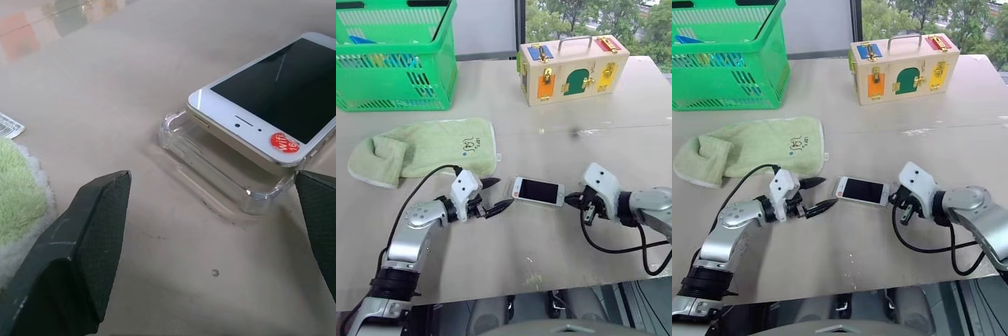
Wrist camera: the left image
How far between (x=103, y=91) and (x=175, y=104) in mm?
40

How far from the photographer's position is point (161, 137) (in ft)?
0.416

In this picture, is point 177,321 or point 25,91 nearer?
point 177,321

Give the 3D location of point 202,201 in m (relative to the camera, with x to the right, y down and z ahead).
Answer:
(0.013, 0.013, 0.104)

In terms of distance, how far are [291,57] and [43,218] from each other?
5.53 inches

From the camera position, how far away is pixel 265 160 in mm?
98

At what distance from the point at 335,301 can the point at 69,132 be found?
120mm

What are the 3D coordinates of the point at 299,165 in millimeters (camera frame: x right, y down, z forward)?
(48, -1, 97)

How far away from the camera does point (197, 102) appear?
11.7 centimetres

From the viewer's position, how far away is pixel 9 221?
0.088 m

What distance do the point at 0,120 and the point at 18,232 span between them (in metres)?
0.071

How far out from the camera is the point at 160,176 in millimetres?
112

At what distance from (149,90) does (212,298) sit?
0.108 metres

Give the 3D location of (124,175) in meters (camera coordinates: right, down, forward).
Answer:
(-0.015, 0.003, 0.101)

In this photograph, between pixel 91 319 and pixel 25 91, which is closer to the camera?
pixel 91 319

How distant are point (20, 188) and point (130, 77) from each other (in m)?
0.091

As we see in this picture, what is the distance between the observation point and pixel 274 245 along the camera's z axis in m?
0.091

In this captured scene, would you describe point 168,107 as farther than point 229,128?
Yes

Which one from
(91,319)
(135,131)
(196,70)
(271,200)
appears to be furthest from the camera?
(196,70)

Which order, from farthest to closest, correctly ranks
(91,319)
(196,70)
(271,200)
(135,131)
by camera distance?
(196,70), (135,131), (271,200), (91,319)

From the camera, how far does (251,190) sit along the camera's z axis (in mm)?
106

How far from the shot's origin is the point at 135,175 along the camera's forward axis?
11.3 cm

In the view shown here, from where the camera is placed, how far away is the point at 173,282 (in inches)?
3.31
